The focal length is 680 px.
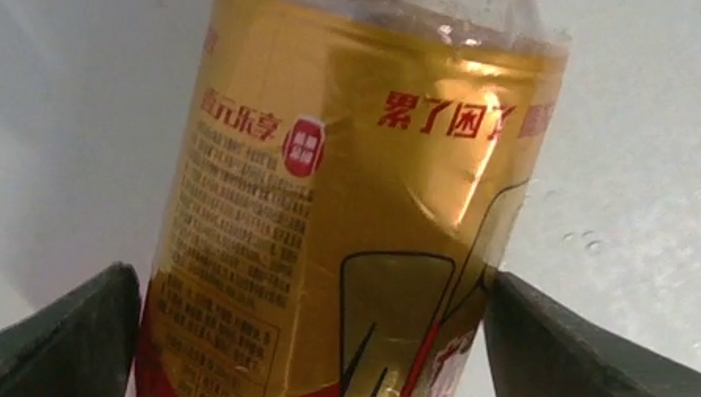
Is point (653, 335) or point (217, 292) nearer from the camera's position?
point (217, 292)

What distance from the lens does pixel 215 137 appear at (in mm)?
118

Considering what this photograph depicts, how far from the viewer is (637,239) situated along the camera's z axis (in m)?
0.192

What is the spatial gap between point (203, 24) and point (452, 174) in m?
0.074

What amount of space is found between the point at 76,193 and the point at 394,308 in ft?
0.312

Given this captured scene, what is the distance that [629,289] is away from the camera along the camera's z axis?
0.199 meters

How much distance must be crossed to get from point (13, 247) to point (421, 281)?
0.115 m

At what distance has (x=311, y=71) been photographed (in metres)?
0.108

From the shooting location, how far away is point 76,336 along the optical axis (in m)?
0.111

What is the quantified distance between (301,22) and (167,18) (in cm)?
5.9

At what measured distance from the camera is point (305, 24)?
10.8cm

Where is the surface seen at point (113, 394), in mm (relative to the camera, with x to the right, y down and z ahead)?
(-47, 39, 131)

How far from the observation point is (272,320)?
4.60 inches

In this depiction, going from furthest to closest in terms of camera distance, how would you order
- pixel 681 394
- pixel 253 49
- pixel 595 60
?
1. pixel 595 60
2. pixel 253 49
3. pixel 681 394

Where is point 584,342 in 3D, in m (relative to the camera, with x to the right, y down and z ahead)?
(0.035, 0.021, 0.101)

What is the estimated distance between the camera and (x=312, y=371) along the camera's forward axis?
11.8 cm

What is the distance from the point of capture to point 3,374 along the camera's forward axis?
8.7cm

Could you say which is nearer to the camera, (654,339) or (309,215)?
(309,215)

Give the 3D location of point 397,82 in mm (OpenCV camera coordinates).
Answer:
(7, -19, 108)

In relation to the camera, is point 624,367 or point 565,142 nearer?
point 624,367

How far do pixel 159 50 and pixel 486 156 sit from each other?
83 millimetres

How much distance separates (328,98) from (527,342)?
0.056 m

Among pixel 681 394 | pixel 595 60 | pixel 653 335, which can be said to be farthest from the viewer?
pixel 653 335
